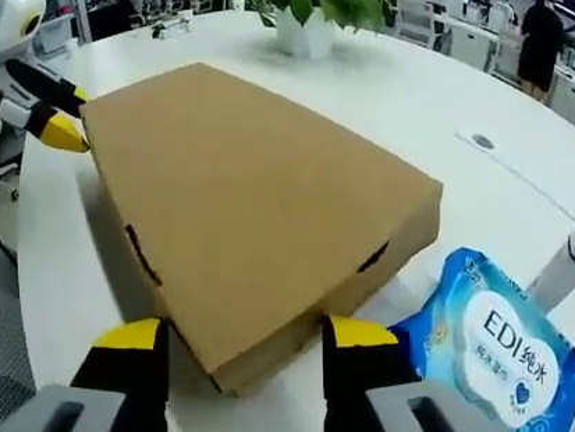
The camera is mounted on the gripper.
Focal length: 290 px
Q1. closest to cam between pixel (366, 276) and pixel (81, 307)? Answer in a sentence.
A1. Looking at pixel (366, 276) and pixel (81, 307), what sits nearer the lens is pixel (366, 276).

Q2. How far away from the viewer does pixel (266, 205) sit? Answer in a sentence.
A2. Relative to the camera, pixel (266, 205) sits at a depth of 137mm.

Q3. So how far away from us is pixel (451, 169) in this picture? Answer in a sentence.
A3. Pixel (451, 169) sits 326mm from the camera.

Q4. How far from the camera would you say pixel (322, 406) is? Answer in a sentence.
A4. Pixel (322, 406) appears at a camera distance of 152mm.

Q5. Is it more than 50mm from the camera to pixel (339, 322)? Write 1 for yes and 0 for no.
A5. 1

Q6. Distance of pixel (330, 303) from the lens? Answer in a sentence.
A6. The scene depth at pixel (330, 303) is 113mm.

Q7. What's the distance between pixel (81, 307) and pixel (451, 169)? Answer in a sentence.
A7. The segment joining pixel (81, 307) and pixel (451, 169) has a length of 415mm.

